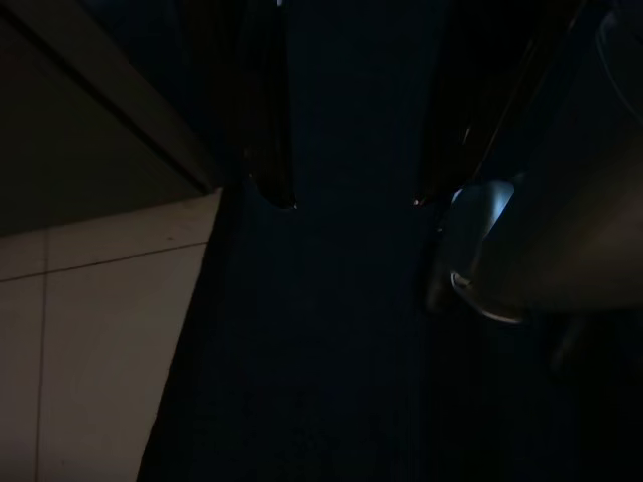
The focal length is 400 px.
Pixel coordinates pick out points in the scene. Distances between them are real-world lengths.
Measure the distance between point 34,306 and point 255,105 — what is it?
0.931 m

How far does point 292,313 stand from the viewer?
659 millimetres

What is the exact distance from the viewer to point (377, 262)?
0.646 metres

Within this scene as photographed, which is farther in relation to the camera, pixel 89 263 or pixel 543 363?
pixel 89 263

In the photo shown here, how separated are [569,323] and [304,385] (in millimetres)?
397

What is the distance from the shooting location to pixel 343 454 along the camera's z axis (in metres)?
0.598

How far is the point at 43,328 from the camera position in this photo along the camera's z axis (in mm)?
778

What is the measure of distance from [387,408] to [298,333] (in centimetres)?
17.6

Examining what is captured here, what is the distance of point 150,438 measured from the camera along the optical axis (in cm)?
65.9

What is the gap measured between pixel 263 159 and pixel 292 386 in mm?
602

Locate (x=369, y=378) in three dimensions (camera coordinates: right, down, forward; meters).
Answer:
(0.072, 0.194, 0.611)

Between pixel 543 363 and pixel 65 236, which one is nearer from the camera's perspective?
pixel 543 363

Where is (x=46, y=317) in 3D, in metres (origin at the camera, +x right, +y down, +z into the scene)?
(-0.543, 0.132, 0.785)

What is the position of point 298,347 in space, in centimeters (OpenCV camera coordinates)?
(-3.7, 15.7, 64.6)

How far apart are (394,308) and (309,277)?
0.479 ft

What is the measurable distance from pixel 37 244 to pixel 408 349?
0.774 metres

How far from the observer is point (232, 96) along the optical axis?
6.7cm

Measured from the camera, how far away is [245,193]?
0.737 metres

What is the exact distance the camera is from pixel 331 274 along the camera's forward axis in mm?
659

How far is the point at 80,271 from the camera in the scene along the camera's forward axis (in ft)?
2.604
